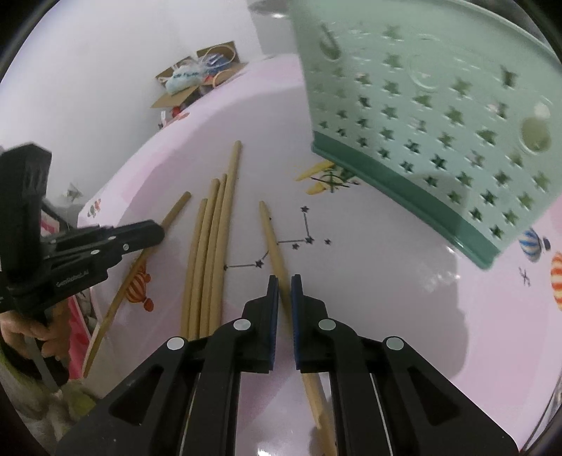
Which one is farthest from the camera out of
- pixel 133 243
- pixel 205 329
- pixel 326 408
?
pixel 133 243

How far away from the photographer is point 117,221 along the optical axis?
18.9 centimetres

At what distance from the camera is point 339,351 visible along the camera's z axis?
0.199 ft

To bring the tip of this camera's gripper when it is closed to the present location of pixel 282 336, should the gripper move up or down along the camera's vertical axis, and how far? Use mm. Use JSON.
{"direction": "down", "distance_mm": 23}

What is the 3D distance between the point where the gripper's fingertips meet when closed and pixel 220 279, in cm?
4.5

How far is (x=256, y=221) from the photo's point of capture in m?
0.15

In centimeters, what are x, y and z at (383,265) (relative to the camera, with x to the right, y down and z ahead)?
(5.5, 2.0, 11.4)

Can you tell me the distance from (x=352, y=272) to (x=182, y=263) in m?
0.12

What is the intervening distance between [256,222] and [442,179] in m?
0.12

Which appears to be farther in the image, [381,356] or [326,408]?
[326,408]

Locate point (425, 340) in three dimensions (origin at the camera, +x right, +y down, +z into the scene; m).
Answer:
(0.075, 0.059, 0.088)

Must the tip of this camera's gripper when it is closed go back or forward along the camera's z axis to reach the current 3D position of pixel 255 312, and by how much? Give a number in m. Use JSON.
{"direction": "back", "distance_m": 0.042}

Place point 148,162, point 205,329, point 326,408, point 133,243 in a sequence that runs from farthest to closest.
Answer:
1. point 148,162
2. point 133,243
3. point 205,329
4. point 326,408

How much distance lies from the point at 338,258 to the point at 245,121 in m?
0.19

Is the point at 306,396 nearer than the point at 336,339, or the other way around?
the point at 336,339

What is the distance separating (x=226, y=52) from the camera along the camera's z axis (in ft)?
2.61

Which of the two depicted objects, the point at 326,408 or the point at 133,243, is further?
the point at 133,243

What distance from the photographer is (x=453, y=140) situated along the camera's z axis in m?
0.07

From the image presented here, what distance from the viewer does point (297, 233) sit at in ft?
0.45

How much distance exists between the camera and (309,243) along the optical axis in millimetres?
131

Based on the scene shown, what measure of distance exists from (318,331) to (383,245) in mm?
71

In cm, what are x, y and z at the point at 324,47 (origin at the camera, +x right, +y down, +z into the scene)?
(2.1, -10.2, 8.7)

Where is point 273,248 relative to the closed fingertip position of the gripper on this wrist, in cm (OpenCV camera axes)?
(-0.9, -2.5, 0.4)

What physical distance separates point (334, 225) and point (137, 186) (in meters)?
0.23

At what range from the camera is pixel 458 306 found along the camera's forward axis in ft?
0.30

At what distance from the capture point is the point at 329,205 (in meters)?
0.14

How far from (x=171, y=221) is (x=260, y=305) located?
12.6cm
